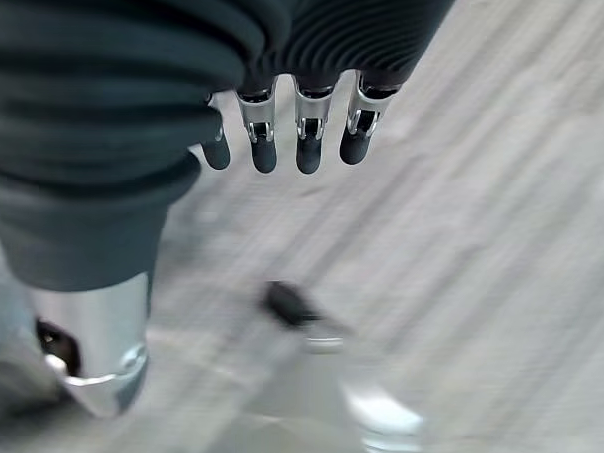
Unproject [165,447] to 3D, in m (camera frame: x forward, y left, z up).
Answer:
(0.545, 0.251, -0.407)

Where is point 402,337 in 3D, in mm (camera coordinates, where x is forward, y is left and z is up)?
(587, -184, -205)

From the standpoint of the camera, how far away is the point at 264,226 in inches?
24.91

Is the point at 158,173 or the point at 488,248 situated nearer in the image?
the point at 158,173

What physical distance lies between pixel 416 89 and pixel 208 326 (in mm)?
642

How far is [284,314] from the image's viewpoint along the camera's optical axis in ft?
1.853

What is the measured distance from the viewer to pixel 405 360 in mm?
578

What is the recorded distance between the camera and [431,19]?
0.065 meters

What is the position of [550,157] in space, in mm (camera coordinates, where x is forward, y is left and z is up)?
(648, -475, 131)

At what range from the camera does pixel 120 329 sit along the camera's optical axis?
0.208 feet

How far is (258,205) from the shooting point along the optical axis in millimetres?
643

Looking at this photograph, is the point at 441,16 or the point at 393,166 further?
the point at 393,166

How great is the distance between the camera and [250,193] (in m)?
0.649

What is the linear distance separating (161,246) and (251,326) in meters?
0.248

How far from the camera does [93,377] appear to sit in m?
0.066

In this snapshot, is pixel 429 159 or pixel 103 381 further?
pixel 429 159

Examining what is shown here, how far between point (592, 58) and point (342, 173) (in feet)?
1.830

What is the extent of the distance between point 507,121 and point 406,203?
0.258 m

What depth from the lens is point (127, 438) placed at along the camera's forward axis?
0.553m

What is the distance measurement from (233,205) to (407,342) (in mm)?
426

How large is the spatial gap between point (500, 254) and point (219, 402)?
23.22 inches
